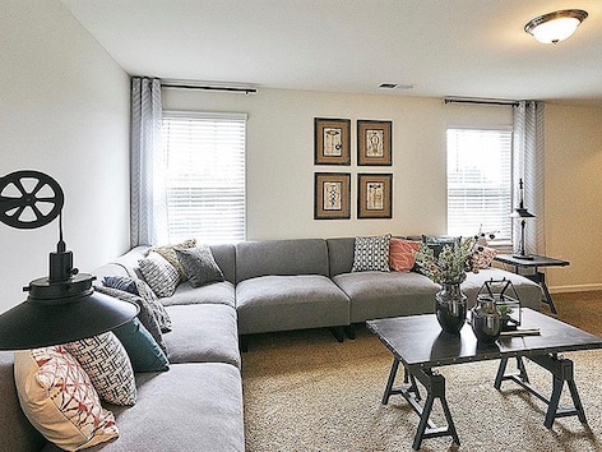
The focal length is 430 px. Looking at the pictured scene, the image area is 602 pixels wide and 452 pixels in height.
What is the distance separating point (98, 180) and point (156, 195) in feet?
3.58

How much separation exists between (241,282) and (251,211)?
2.81 ft

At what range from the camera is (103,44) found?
325cm

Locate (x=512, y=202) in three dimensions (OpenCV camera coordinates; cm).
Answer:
(260, -29, 523)

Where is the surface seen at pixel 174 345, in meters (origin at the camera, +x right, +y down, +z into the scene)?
(-0.68, 0.64, 2.31)

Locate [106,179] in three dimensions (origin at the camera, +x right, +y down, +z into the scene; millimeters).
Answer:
(-1536, -368, 3405)

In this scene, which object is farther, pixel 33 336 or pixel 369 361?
pixel 369 361

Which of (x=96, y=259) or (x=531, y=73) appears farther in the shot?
(x=531, y=73)

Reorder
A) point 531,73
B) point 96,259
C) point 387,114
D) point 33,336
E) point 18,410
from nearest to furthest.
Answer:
point 33,336 < point 18,410 < point 96,259 < point 531,73 < point 387,114

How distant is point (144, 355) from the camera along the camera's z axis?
194 cm

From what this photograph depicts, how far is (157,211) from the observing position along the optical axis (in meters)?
4.30

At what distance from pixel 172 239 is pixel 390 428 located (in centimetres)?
295

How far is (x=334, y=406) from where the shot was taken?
259 centimetres

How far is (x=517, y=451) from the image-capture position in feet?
6.92

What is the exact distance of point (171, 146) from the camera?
437 cm

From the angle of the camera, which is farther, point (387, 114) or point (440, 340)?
point (387, 114)

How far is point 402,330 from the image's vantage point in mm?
2503

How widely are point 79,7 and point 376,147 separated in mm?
3158

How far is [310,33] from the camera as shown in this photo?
2995mm

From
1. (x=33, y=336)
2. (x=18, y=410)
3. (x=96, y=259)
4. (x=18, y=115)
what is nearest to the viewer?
(x=33, y=336)

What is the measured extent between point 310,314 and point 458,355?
1.62 meters

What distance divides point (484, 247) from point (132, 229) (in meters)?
3.75

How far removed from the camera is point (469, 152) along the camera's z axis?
202 inches
